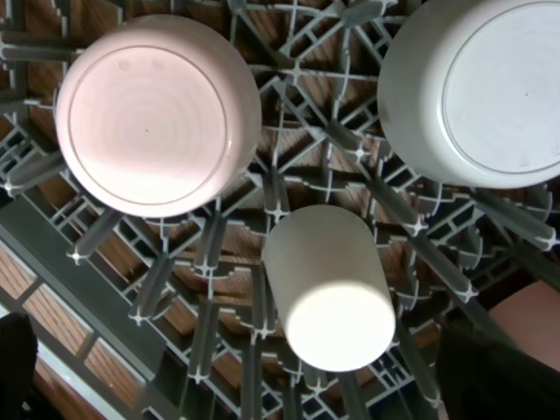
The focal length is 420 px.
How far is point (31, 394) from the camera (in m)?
0.384
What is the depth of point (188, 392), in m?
0.325
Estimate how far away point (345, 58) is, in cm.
26.6
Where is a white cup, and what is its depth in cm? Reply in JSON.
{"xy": [327, 278], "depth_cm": 21.0}
